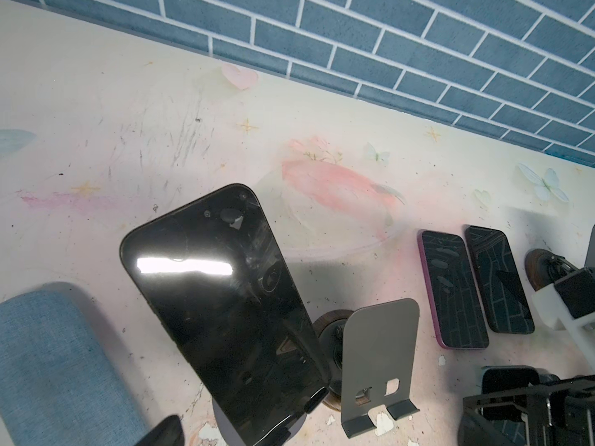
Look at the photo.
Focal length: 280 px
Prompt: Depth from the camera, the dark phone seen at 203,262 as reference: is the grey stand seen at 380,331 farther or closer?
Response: Farther.

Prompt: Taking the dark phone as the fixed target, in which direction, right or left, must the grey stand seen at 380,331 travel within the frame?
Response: Left.

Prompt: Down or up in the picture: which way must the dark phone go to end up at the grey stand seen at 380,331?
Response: Down.

